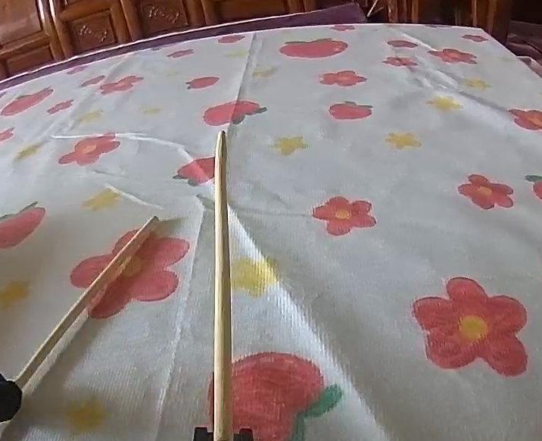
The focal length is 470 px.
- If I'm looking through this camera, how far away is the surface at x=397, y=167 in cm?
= 30
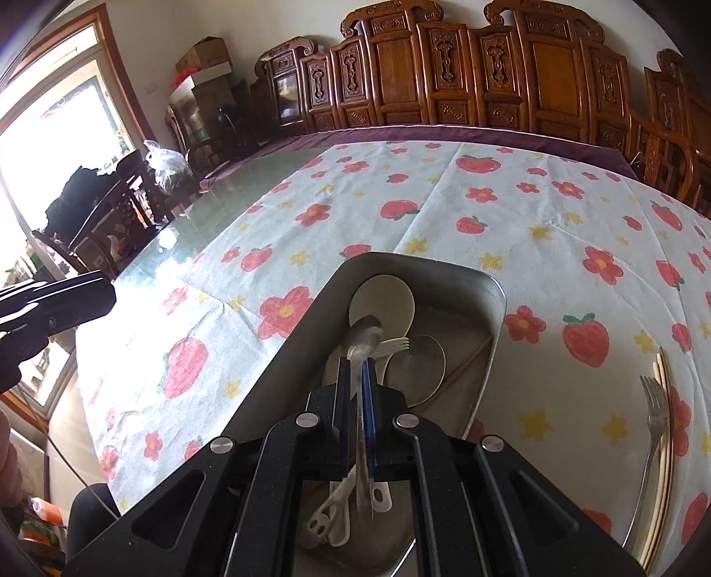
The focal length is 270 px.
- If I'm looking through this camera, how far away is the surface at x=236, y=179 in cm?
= 69
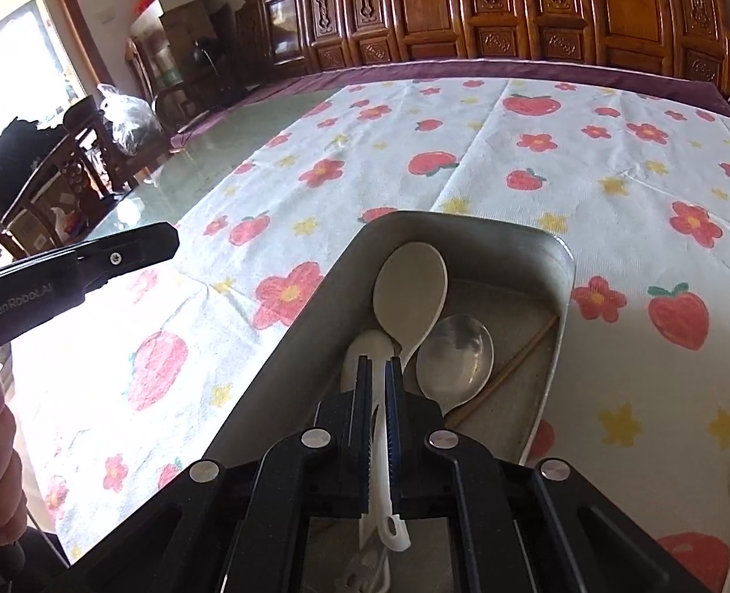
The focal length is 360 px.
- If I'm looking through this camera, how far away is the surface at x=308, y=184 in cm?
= 38
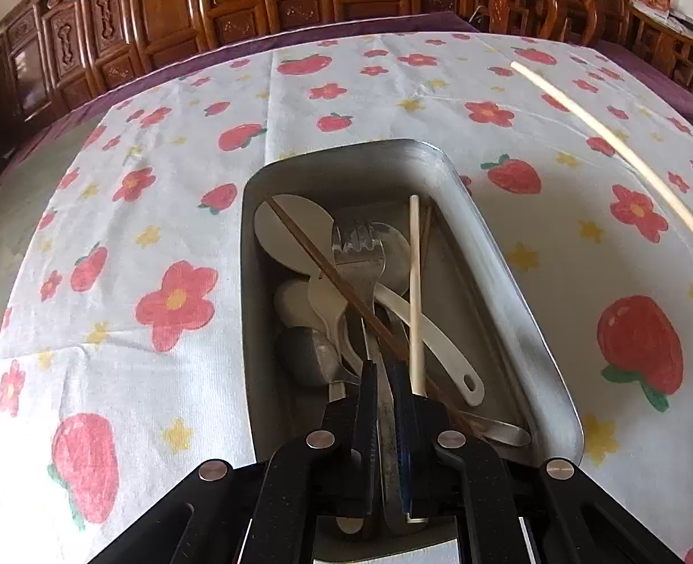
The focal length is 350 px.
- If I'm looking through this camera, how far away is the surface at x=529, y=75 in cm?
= 38
